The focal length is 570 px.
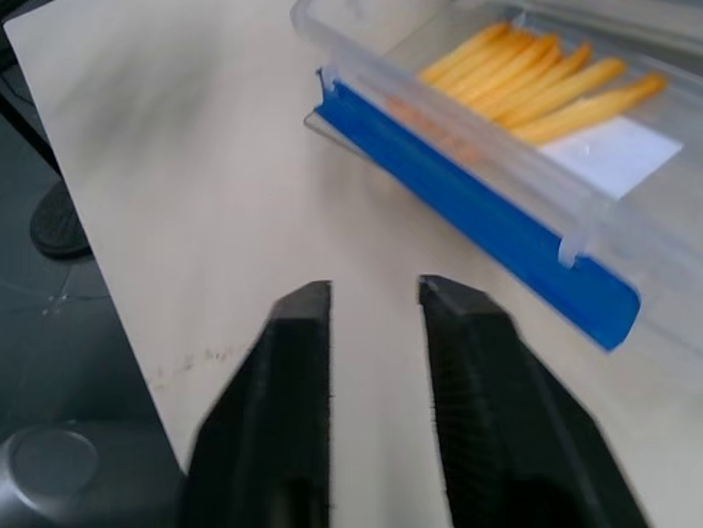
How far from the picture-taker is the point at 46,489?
358 millimetres

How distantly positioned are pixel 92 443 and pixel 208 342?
0.669 feet

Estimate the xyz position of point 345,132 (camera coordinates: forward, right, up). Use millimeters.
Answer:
(252, -3, 59)

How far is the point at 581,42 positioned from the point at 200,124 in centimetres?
23.3

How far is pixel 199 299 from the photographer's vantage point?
10.98 inches

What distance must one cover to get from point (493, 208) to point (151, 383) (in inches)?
6.58

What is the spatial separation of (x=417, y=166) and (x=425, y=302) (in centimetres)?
13.3

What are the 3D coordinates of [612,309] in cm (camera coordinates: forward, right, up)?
(17.3, 7.9, -1.4)

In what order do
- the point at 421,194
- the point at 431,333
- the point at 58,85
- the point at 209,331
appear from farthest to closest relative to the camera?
the point at 58,85
the point at 209,331
the point at 421,194
the point at 431,333

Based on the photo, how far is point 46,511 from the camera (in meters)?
0.352

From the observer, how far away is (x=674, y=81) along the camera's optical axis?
24.6 cm

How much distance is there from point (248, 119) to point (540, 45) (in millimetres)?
179

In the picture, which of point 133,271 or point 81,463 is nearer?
point 133,271

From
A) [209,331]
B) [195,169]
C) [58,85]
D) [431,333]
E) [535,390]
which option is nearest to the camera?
[535,390]

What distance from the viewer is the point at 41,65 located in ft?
1.639

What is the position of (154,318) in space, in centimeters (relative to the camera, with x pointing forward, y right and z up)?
(27.8, -9.6, -2.6)

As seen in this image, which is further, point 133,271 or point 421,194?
point 133,271

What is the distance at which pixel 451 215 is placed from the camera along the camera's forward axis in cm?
19.7

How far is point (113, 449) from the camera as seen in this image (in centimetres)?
40.6

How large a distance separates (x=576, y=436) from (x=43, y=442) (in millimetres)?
406

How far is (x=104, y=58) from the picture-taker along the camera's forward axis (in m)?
0.474

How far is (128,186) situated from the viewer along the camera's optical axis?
13.94 inches

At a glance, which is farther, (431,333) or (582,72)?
(582,72)
